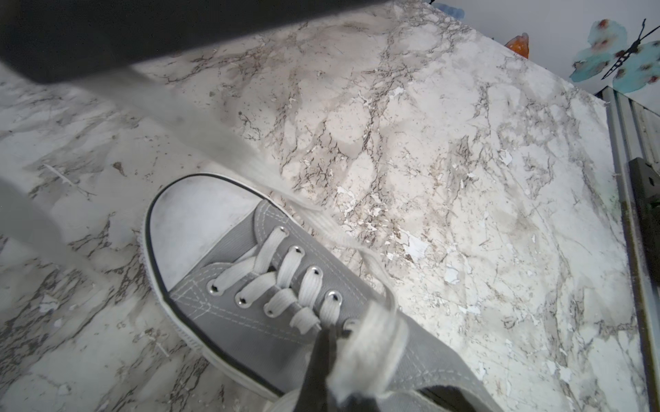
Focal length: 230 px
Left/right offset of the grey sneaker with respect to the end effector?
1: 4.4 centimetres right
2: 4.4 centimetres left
2
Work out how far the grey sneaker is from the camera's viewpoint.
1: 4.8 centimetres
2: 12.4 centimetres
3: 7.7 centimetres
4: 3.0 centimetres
2
